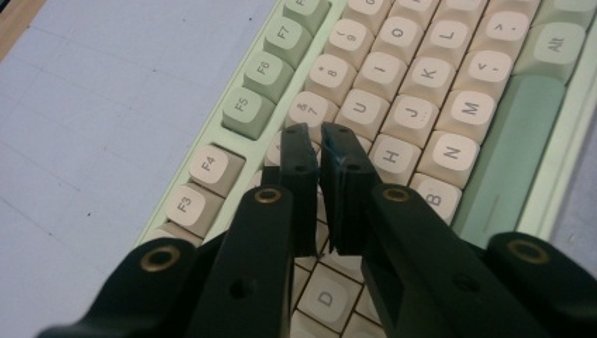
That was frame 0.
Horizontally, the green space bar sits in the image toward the right.
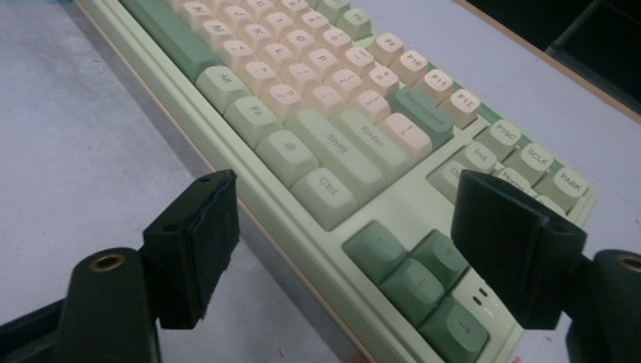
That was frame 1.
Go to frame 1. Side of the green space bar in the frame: left.
